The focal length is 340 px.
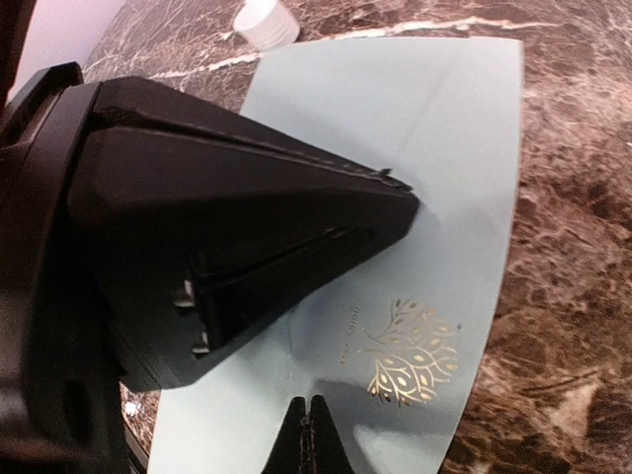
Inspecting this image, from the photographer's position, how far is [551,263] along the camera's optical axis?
0.242ft

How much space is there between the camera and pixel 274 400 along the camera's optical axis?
10.5 cm

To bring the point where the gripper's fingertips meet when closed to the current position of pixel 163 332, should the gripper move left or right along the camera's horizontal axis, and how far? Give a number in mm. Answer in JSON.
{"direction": "left", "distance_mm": 27}

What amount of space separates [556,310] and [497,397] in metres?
0.03

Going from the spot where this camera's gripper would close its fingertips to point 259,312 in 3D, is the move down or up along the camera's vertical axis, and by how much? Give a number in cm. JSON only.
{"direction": "up", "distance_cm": 3.3}

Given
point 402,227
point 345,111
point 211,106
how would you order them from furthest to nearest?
point 345,111 > point 402,227 > point 211,106

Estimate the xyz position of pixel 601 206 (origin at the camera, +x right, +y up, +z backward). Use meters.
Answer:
(0.081, 0.008, -0.068)

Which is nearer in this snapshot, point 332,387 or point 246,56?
point 332,387

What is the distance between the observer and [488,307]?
8.0 centimetres

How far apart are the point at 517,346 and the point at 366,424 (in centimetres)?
4.8

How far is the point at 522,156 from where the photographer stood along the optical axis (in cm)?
8.3

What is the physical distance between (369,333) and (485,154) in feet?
0.21

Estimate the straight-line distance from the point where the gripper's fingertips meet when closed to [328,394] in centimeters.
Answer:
0.8

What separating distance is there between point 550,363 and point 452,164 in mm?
64

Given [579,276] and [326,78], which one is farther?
[326,78]

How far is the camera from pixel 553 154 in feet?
0.26

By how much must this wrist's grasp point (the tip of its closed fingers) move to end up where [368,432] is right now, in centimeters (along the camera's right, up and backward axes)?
(1.8, -0.5, 0.6)

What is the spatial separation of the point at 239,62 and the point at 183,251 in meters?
0.15

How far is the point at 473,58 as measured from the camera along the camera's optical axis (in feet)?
0.32

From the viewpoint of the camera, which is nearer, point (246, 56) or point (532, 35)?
point (532, 35)

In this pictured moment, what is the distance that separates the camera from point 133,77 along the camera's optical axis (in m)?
0.06

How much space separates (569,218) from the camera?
7.3cm

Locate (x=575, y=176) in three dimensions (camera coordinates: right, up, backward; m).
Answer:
(0.076, 0.017, -0.074)

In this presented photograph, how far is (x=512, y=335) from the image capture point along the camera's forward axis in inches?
2.97

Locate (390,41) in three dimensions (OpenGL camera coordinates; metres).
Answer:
(0.033, 0.077, -0.116)

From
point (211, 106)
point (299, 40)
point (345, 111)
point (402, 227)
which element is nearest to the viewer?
point (211, 106)

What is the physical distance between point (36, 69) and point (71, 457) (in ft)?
1.81
